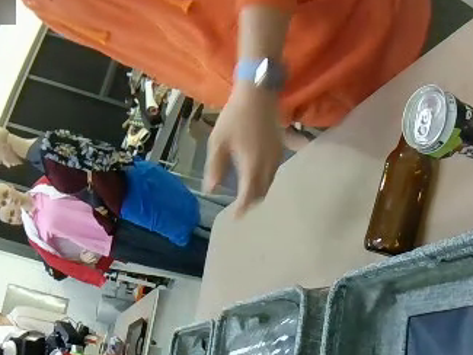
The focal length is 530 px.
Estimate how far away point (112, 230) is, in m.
2.59
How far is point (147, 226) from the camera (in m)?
2.46
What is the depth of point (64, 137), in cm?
225.4
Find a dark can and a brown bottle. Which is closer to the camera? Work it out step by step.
Dark can: at (443, 127), depth ≈ 38.7 cm
Brown bottle: at (398, 207), depth ≈ 56.1 cm
Comparison: 38.7 < 56.1
Closer to the camera: dark can
